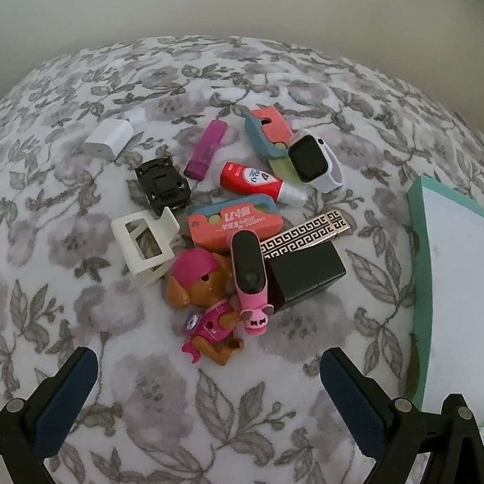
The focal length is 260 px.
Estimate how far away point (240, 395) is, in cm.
16.9
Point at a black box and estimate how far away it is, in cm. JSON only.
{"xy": [307, 273], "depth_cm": 15.3}
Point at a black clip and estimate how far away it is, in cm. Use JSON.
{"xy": [162, 186], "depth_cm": 19.8}
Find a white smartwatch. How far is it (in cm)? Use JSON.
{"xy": [316, 160], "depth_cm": 18.4}
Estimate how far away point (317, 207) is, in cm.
21.0
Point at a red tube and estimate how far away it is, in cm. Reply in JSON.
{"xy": [258, 182], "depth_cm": 20.1}
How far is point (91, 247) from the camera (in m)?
0.22
